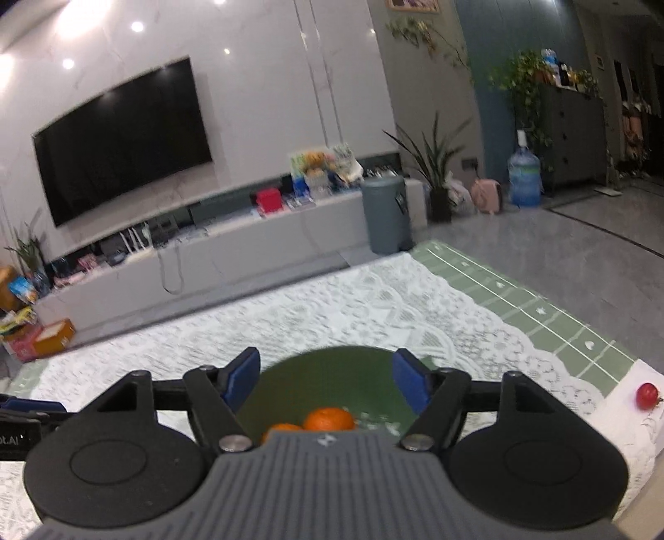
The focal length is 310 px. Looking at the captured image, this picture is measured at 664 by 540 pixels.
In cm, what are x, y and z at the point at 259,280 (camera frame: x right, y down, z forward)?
(-38.4, 0.5, 173.4)

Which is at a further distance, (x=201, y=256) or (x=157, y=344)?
(x=201, y=256)

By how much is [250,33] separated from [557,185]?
102.60 inches

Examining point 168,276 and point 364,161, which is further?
point 364,161

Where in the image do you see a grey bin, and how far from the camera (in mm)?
[386,216], 1599 mm

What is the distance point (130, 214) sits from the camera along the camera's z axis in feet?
5.501

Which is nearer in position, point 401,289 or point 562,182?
point 401,289

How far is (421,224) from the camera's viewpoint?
6.270 ft

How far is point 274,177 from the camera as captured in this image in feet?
6.084

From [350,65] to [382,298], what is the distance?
1.831 meters

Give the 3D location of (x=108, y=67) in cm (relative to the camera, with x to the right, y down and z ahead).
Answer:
(-139.8, -134.8, 124.6)

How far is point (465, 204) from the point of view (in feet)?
6.474

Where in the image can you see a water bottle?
(525,179)

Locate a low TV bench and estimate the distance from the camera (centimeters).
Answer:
(208,254), 166.4 centimeters

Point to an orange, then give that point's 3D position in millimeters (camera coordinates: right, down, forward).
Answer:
(330, 418), at (3, 127, 265)

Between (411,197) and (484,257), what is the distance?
23.72 inches

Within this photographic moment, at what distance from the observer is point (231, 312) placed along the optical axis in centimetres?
57.7

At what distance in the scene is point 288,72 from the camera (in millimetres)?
1602

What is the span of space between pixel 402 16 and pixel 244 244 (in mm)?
1957

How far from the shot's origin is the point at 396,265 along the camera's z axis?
61.0cm

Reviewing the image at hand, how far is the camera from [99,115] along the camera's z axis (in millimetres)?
1310
